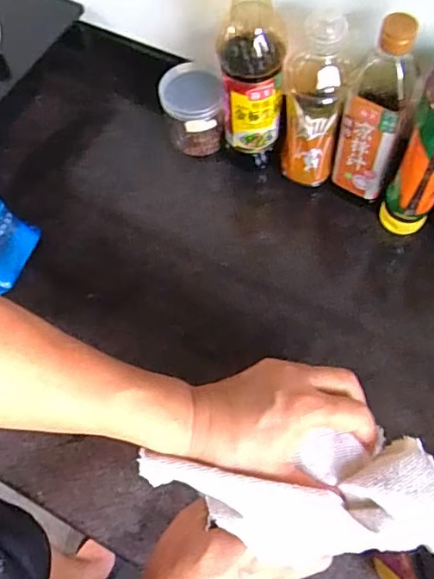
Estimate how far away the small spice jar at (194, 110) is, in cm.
70.7
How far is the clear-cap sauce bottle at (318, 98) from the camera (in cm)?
60.5
